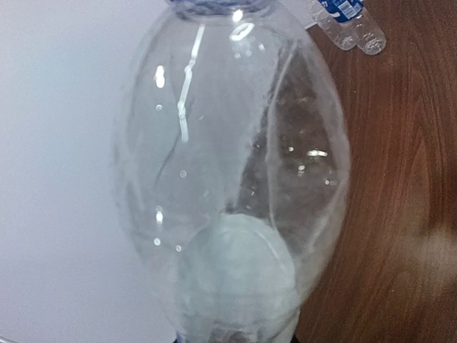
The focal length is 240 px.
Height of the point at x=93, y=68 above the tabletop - 44.8 cm
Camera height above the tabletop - 31.1 cm
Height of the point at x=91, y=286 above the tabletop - 25.2 cm
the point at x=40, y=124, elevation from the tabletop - 49.6 cm
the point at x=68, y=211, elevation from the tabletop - 35.3 cm
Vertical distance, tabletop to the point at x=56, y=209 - 38.2 cm
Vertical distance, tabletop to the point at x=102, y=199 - 29.0 cm
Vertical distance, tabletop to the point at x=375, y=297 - 0.0 cm
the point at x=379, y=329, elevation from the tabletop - 0.0 cm
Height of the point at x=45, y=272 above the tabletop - 36.7 cm
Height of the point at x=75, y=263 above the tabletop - 30.3 cm
